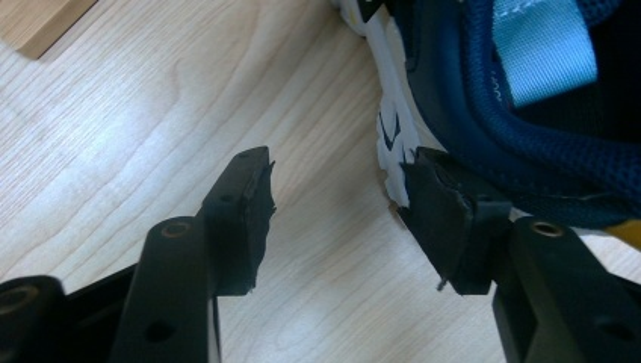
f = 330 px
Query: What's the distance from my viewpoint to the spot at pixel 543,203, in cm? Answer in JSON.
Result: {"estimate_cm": 7.7}
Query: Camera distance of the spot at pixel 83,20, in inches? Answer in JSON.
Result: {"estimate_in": 6.0}
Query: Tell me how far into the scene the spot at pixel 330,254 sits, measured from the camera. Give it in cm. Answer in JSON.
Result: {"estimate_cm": 15.3}
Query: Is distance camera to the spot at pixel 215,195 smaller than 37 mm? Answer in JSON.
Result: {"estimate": false}
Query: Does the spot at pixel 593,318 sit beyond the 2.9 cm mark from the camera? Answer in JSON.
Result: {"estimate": true}
